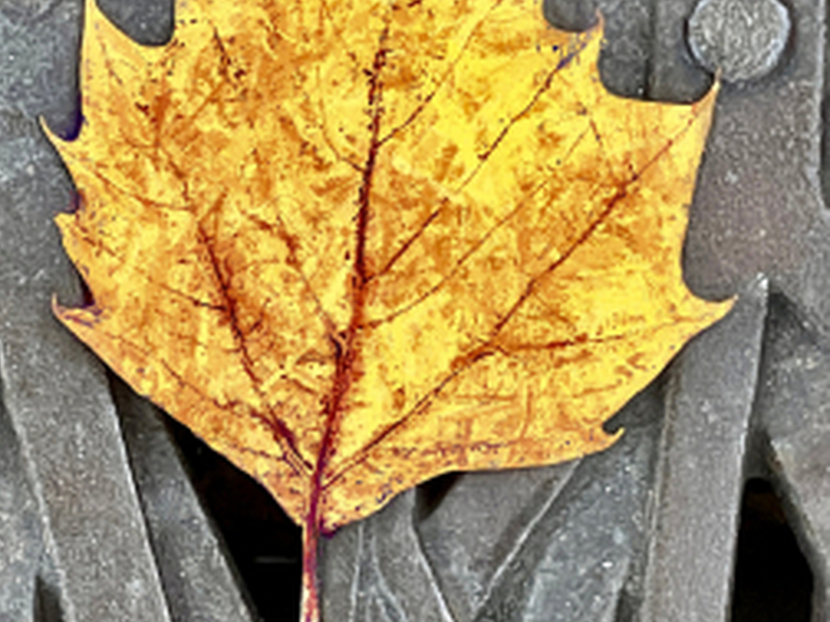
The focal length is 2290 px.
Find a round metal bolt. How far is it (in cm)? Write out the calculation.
Pixel: (739, 31)
Edges: (693, 47), (788, 14)
Size in the image = √((788 - 693)² + (47 - 14)²) = 101 px
Actual size ≈ 1.8 cm
Depth = focal length × actual size / size in the image = 2290 × 1.8 / 101 = 40.8 cm
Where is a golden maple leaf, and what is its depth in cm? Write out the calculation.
Pixel: (380, 212)
Edges: (83, 87), (683, 343)
Size in the image = √((683 - 83)² + (343 - 87)²) = 652 px
Actual size ≈ 11.3 cm
Depth = focal length × actual size / size in the image = 2290 × 11.3 / 652 = 39.7 cm
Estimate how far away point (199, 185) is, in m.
0.398
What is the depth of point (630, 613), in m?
0.414
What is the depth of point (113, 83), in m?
0.401
